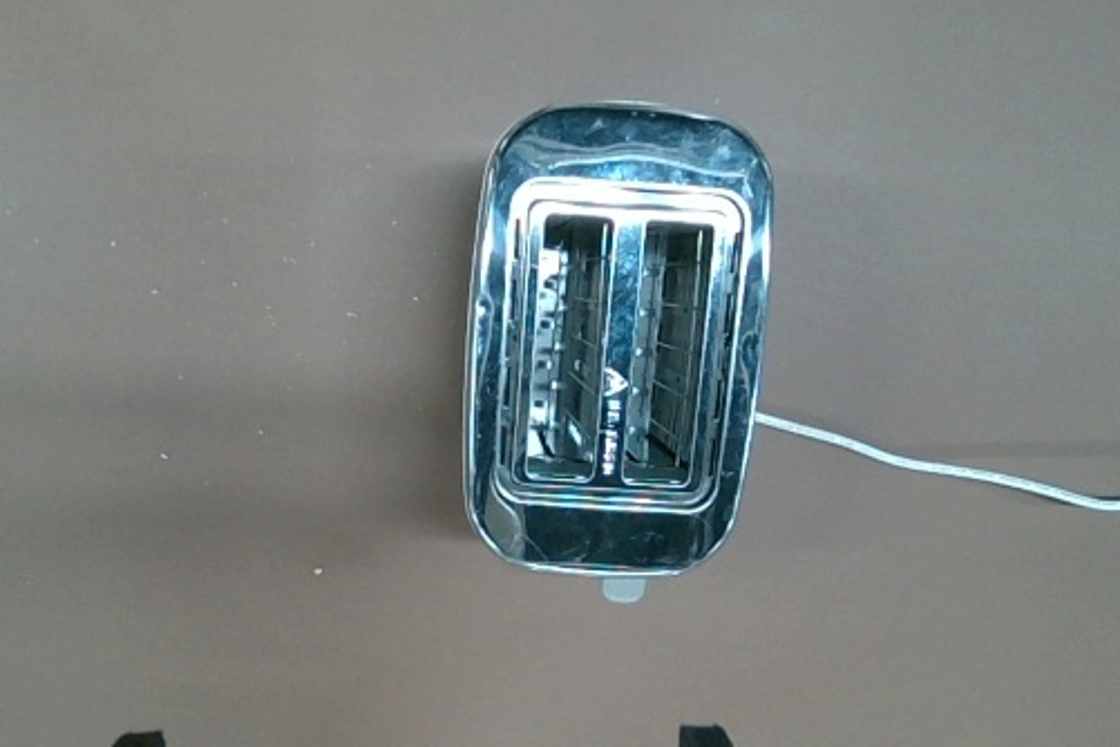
For my lab report, what is the width of the toaster in cm? Answer in JSON. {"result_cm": 15.5}
Need to know how long the toaster is before moving on. Measure in cm. Answer in JSON. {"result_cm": 24.4}
